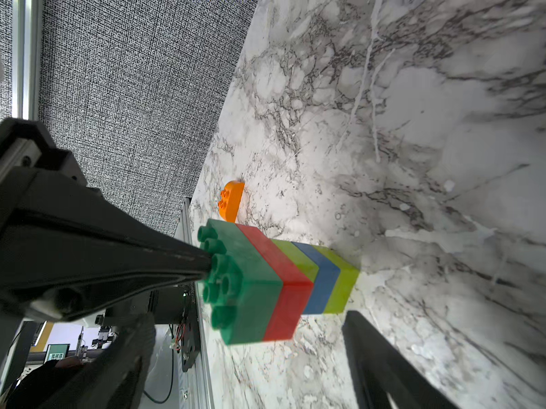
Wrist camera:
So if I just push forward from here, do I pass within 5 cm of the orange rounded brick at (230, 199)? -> nope
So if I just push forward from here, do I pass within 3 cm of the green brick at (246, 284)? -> yep
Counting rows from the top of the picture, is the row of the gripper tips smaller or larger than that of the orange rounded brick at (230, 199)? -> larger
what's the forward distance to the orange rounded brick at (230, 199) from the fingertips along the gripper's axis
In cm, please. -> 24.8 cm
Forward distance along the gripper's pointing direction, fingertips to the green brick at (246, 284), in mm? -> 10 mm
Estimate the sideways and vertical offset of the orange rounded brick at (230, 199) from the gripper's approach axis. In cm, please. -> 2.8 cm left / 7.0 cm down
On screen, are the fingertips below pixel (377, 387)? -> nope
